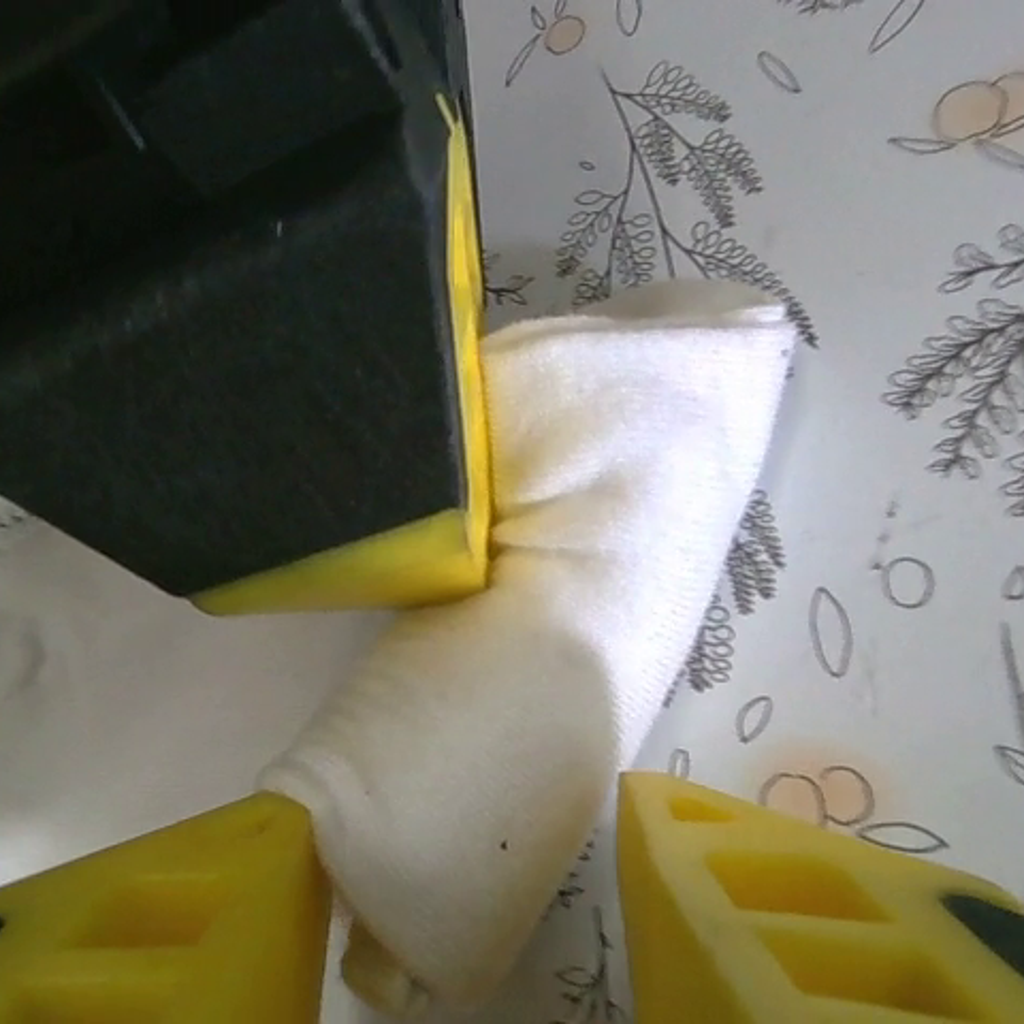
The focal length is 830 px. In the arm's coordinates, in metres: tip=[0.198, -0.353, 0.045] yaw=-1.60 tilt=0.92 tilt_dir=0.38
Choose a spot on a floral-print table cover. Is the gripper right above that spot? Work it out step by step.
Floral-print table cover: at (958, 321)
Spot straight below the gripper: (469, 817)
Gap right in the image ~ 0.061 m
Gap up in the image ~ 0.062 m
Image right, in the arm's axes = (cos(yaw), sin(yaw)) = (cos(-1.60), sin(-1.60)) = (-0.029, -1.000)
Image up, in the arm's axes = (-sin(yaw), cos(yaw)) = (1.000, -0.029)
Move = gap right * image right + gap up * image up = 0.061 * (-0.029, -1.000) + 0.062 * (1.000, -0.029) = (0.060, -0.063) m
New position = tip + move = (0.198, -0.353) + (0.060, -0.063) = (0.258, -0.416) m
Length of the move = sqrt(0.060**2 + (-0.063)**2) = 0.087 m
Lined up (within 0.02 m)? 0.087 >= 0.02, so no
